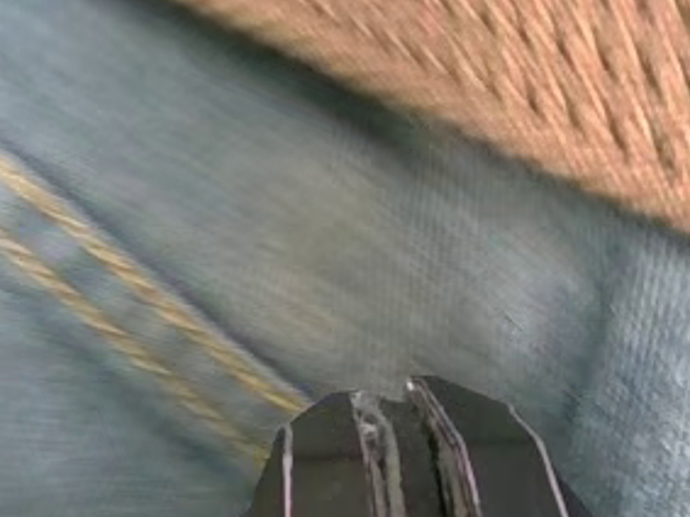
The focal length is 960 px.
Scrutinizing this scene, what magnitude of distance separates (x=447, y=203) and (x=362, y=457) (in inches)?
1.68

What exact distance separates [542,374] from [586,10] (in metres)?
0.039

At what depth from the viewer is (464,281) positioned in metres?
0.105

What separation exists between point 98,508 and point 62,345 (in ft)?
0.063

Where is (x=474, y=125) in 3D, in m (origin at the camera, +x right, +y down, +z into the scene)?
(0.014, -0.014, 0.105)

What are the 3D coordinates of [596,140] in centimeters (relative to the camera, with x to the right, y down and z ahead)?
(2.6, -1.2, 10.0)

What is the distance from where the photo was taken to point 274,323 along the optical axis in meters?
0.108

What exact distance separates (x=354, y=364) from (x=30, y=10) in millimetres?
63

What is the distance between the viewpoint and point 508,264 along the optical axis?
0.341ft

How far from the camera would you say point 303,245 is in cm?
11.1

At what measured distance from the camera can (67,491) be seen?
0.106 m

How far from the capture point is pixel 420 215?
0.109m

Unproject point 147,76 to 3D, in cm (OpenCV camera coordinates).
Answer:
(-2.4, -2.2, 11.9)

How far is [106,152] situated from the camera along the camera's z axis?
117 mm

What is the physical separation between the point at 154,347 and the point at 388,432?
1.58 inches

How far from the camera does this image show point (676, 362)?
9.2 centimetres

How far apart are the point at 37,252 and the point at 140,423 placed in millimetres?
24

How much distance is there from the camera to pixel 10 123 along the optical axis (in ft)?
0.394
